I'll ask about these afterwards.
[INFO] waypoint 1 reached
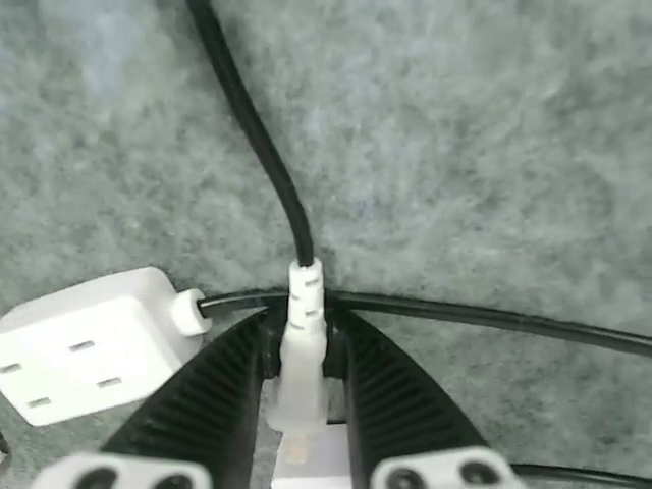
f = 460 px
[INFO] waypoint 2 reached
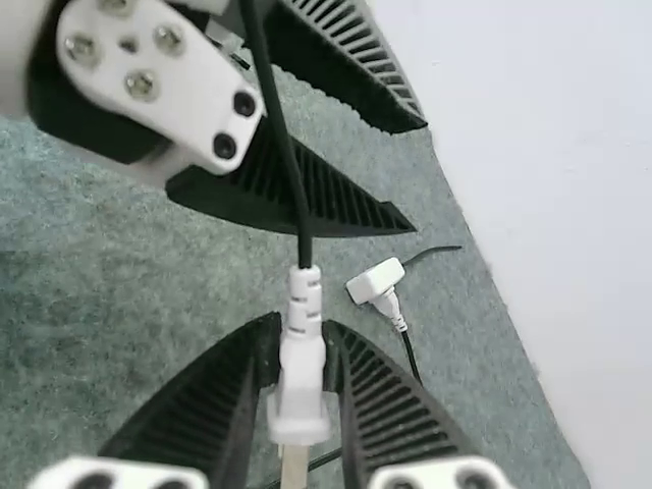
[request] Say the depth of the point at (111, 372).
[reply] about 24.7 cm
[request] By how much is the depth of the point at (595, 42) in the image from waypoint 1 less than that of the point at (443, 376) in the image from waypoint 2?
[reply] 31.2 cm
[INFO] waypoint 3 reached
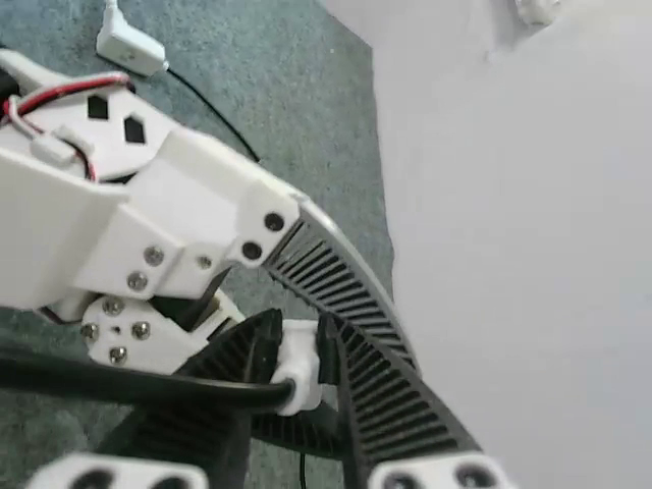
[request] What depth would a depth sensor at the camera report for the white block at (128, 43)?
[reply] about 37.9 cm
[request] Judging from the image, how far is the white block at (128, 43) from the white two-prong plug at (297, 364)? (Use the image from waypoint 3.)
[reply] about 36.3 cm
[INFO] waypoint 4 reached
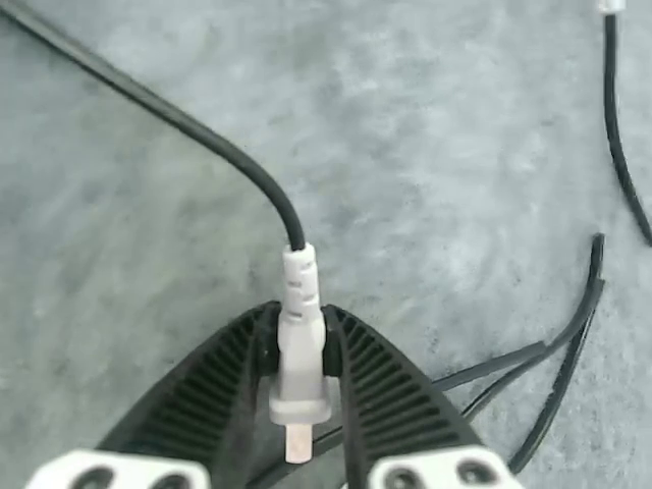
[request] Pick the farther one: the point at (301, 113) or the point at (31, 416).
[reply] the point at (301, 113)
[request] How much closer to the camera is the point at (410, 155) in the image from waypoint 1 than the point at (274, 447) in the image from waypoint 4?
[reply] 3.4 cm
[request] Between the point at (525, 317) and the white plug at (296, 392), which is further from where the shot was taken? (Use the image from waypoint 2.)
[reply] the point at (525, 317)
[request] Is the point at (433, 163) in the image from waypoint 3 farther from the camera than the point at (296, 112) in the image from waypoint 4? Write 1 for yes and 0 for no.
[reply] 1
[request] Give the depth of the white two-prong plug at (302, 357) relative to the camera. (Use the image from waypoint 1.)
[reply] about 10.9 cm
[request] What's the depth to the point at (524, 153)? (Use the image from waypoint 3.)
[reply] about 54.6 cm
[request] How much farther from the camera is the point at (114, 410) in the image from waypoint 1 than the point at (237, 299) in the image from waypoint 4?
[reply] 3.1 cm
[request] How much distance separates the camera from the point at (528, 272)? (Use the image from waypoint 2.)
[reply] about 49.3 cm
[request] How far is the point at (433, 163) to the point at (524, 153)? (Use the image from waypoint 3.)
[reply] about 12.2 cm
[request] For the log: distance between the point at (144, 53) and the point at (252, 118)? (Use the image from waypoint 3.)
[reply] about 13.6 cm
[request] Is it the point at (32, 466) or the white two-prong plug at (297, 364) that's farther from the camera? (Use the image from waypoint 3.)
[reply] the point at (32, 466)
